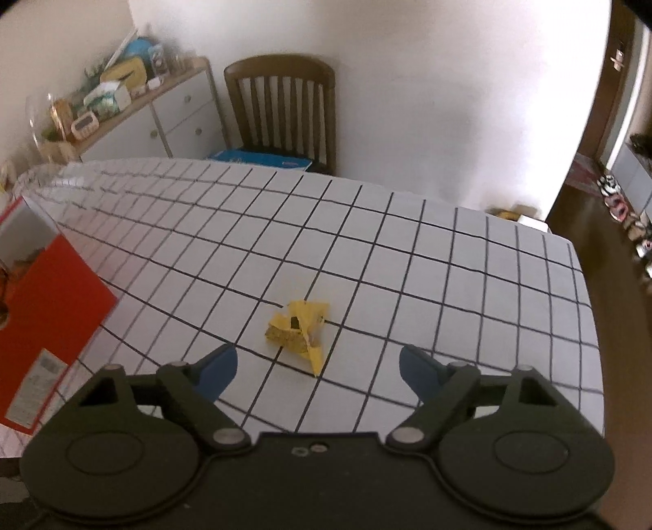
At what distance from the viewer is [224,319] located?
0.25 metres

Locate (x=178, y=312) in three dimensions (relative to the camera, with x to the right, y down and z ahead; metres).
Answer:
(-0.131, 0.031, 0.257)

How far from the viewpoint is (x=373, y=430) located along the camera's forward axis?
18.8cm

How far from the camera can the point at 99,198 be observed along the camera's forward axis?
39.4 cm

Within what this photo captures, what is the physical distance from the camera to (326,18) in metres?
0.63

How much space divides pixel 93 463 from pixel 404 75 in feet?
3.11

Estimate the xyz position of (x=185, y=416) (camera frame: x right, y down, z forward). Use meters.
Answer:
(-0.032, 0.033, 0.061)

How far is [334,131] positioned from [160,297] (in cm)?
72.2

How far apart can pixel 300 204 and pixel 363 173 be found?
0.79 metres

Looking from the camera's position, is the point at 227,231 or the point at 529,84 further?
the point at 529,84

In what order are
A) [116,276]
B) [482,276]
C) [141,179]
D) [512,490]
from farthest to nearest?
[141,179], [116,276], [482,276], [512,490]

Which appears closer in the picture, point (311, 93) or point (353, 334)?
point (353, 334)

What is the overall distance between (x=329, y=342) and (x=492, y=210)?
98.3cm

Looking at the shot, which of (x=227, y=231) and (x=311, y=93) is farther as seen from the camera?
(x=311, y=93)

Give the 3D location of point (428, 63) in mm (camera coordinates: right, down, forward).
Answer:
(297, -591, 645)

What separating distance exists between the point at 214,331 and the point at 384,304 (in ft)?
0.47

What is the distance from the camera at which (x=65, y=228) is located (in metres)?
0.36

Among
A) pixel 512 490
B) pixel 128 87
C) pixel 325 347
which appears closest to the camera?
pixel 512 490

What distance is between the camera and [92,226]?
0.35 meters

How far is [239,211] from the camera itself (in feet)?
1.08

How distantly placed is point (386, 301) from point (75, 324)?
0.30 m

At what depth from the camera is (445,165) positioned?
0.89 m

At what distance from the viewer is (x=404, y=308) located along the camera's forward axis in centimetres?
24.3
